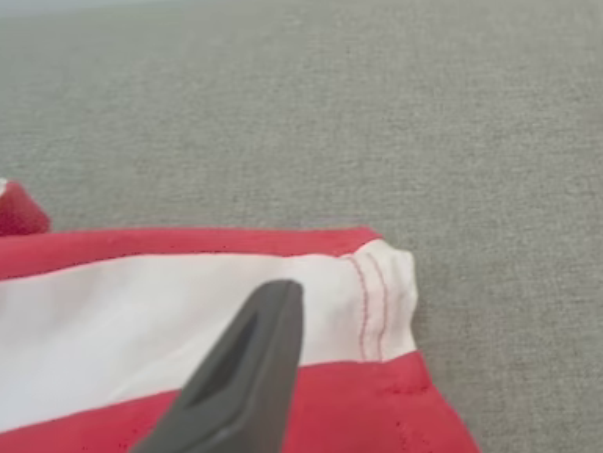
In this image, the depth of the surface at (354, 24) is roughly 15 inches.
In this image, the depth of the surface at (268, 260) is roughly 8 inches.
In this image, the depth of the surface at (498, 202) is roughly 10 inches.
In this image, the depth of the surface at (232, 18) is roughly 16 inches.
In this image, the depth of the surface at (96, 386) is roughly 7 inches.
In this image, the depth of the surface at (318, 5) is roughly 16 inches.
